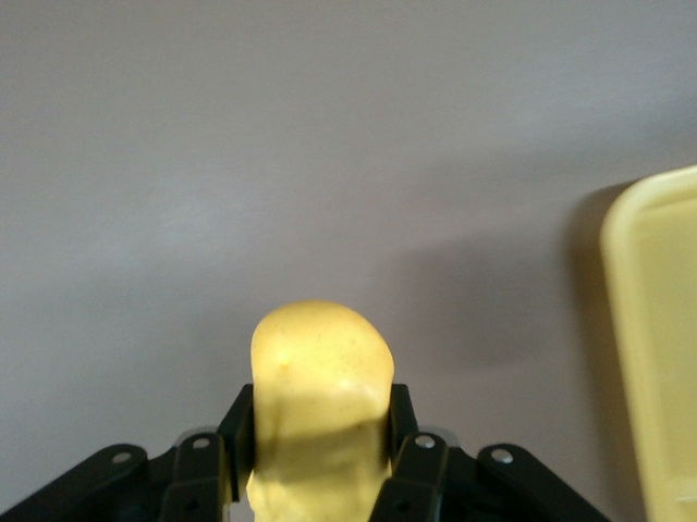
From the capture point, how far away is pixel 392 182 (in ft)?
0.941

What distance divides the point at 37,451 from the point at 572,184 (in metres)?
0.456

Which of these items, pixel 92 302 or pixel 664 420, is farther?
pixel 92 302

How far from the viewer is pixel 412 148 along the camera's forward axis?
283 millimetres

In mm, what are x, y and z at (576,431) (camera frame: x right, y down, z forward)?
(159, 117, 296)

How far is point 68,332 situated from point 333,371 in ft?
0.938

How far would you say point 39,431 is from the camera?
0.340m

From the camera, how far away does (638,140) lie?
0.268 metres

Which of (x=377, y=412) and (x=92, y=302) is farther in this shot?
(x=92, y=302)

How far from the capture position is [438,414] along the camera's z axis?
0.305 meters

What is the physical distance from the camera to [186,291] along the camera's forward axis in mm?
312

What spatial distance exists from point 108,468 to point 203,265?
0.710 feet

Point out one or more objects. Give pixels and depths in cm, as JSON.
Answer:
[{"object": "potato", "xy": [319, 404], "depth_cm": 13.6}]

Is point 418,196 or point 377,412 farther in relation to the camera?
point 418,196

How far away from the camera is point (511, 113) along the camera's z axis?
0.274 meters

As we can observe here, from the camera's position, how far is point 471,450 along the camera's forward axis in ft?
0.995

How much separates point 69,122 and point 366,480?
32.0cm

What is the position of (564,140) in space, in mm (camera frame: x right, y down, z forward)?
(138, -81, 272)
